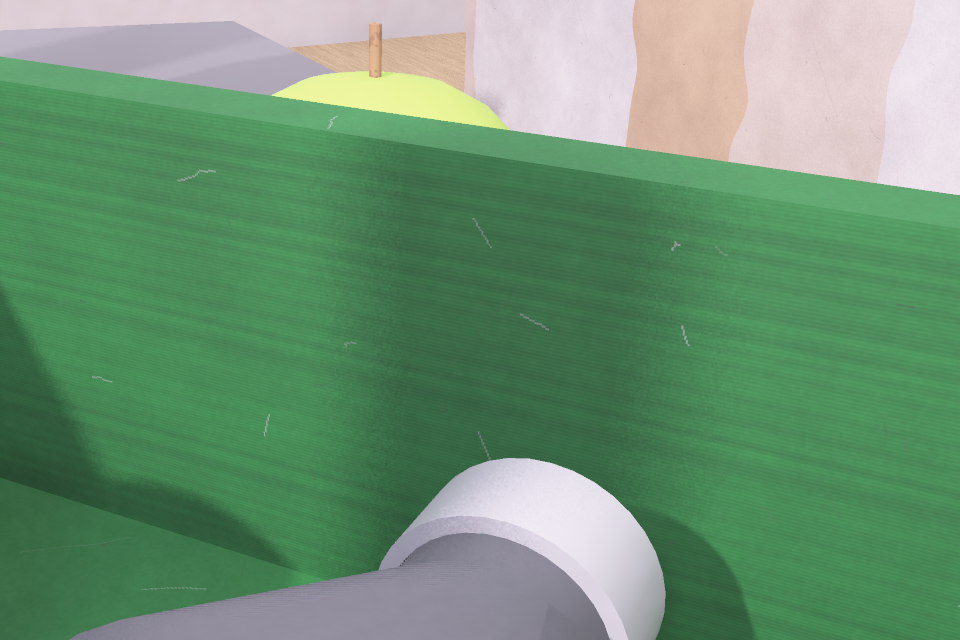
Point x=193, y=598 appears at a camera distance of 17cm.
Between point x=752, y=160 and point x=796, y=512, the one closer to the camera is point x=796, y=512.
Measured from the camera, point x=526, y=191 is 14cm away.
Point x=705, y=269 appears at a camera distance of 13cm.
